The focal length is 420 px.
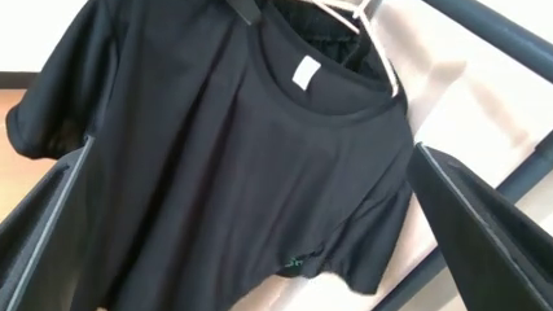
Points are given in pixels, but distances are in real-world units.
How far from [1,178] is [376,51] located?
52.82 inches

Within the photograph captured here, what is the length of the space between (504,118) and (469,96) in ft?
0.156

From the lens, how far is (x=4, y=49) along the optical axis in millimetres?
1593

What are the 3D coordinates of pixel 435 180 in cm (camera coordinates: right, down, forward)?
(5.2, 0.9, 14.3)

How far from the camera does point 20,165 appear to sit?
4.596 feet

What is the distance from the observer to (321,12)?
0.548 meters

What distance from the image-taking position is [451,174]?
137 mm

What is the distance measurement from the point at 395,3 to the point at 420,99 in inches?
5.13

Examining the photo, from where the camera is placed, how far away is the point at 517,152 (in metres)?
0.518

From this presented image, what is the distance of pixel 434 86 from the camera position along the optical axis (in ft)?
1.892

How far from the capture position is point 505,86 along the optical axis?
514 mm

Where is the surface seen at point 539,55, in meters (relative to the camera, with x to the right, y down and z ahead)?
(0.194, -0.074, 0.339)

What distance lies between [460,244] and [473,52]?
46.7 cm

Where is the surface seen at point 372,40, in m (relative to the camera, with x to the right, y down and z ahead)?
(0.118, -0.143, 0.550)

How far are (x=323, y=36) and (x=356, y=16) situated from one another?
48 millimetres

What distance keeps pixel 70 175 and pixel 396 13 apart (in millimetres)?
542

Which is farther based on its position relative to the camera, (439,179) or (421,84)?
(421,84)

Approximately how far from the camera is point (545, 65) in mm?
337

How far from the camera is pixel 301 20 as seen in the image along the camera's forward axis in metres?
0.552
